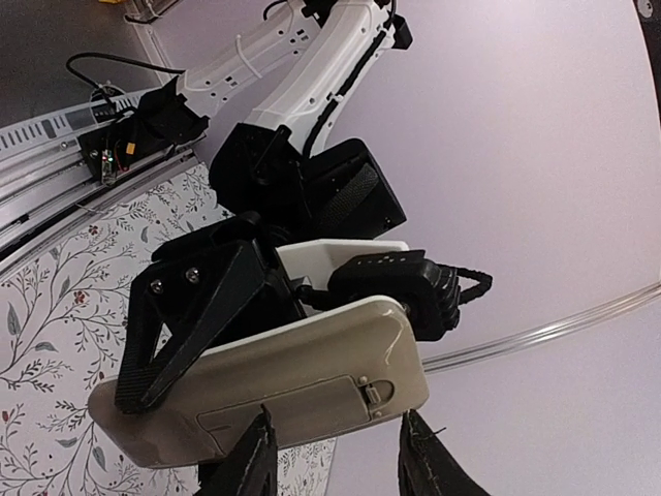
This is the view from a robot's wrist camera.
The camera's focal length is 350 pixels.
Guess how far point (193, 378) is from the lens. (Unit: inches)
Around 4.1 inches.
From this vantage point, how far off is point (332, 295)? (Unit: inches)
Around 6.0 inches.
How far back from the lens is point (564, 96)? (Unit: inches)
Around 20.5 inches.
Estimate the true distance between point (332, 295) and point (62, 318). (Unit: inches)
Around 13.5 inches.
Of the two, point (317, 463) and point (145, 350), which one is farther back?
Point (317, 463).
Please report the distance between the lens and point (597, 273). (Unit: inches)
Around 26.5 inches.
